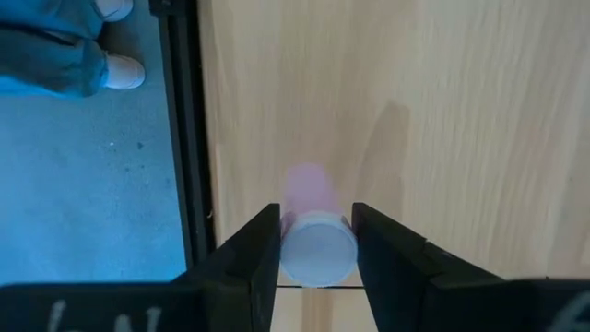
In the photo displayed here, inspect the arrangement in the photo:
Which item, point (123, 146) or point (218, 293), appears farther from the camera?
point (123, 146)

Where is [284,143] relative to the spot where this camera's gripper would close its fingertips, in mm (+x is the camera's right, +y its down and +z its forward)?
(-16, -30, 60)

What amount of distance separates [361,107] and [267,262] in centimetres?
11.1

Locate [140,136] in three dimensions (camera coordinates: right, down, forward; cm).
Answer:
(-42.7, -7.7, 82.7)

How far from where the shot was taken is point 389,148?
0.165 metres

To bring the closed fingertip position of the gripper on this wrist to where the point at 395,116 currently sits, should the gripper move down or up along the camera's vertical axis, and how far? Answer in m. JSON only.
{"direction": "up", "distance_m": 0.044}

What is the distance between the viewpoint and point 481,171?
165 millimetres

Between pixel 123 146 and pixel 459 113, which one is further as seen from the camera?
pixel 123 146

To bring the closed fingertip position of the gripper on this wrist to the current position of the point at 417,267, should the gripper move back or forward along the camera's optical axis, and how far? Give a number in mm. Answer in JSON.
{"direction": "back", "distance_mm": 44}

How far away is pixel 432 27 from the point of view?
14.5cm

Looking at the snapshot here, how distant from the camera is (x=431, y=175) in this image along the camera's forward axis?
0.168 metres

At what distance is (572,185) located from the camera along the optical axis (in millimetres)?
163

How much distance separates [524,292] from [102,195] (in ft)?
3.488

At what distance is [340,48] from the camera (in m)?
0.152

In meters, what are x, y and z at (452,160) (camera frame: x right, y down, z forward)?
(0.088, -0.002, 0.164)

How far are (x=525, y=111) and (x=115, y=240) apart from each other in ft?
3.582

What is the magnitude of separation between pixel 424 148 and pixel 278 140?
81 mm

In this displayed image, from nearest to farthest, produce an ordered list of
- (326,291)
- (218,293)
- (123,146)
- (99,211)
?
(218,293), (326,291), (123,146), (99,211)

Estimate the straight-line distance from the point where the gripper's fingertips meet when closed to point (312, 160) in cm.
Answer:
6.5

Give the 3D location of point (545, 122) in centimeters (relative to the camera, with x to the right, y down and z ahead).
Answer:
(13.2, -2.2, 15.4)

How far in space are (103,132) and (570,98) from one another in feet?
3.171

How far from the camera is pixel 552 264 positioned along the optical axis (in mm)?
177

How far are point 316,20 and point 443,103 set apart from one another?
79 millimetres

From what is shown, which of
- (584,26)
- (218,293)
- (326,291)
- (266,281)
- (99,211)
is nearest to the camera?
(218,293)

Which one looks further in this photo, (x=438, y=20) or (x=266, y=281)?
(x=438, y=20)

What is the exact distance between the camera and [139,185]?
0.880 m

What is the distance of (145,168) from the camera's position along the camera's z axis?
2.813 feet
